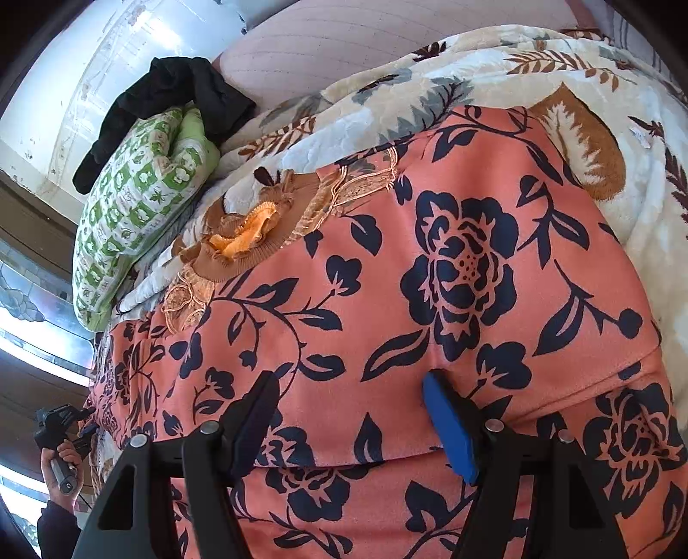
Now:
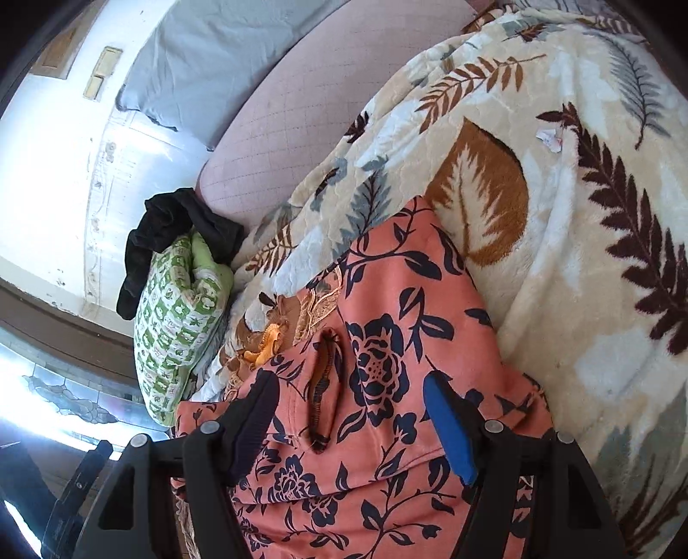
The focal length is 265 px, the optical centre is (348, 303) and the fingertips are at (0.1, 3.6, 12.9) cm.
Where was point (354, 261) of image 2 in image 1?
[459, 123]
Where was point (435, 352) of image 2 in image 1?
[569, 258]
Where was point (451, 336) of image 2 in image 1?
[587, 246]
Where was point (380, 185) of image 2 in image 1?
[462, 93]
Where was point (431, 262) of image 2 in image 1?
[550, 165]
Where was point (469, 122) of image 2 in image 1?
[566, 88]
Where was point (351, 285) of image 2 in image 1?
[448, 147]
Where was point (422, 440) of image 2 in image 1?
[546, 380]
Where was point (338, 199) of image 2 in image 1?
[393, 97]
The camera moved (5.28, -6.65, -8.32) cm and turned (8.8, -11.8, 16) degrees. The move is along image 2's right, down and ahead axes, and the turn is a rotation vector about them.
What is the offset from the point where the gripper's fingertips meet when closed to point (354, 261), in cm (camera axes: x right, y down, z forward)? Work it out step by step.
Same point in image 1: (459, 123)
Lens distortion: too large to triangulate
Estimated depth ~ 20.1 cm
Right of the camera = (x - centre x) * depth / focal length = (354 - 348) * 20.1 / 265 = 0.5 cm
Down from the camera = (y - centre y) * depth / focal length = (261 - 303) * 20.1 / 265 = -3.2 cm
Offset = (right, down, depth) - fingertips = (0.5, -3.2, 20.1) - (0.1, 3.6, 12.9) = (0.4, -6.8, 7.2) cm
Would closing now pinch that exact spot? no
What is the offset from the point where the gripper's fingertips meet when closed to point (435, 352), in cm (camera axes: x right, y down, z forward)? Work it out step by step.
Same point in image 1: (569, 258)
Lens distortion: too large to triangulate
Estimated depth ~ 15.1 cm
Right of the camera ~ 5.2 cm
Down from the camera ~ 3.0 cm
Offset = (right, down, depth) - fingertips = (5.2, 3.0, 15.1) - (0.1, 3.6, 12.9) = (5.1, -0.6, 2.2) cm
Would closing now pinch that exact spot? no
